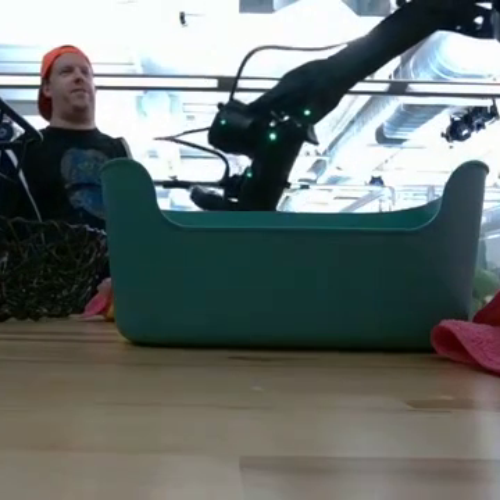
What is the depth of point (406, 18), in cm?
52.4
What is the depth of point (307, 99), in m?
0.570
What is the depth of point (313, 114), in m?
0.602
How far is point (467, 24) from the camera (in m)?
0.530
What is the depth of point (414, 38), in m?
0.539
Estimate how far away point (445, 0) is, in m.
0.499
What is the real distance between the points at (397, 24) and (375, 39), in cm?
2.7
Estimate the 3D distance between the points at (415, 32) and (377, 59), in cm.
4.8
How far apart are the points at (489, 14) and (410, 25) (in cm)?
9.7
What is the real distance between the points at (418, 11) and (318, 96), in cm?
13.9
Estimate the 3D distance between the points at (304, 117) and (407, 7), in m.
0.165
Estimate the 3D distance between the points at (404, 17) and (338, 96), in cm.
11.2
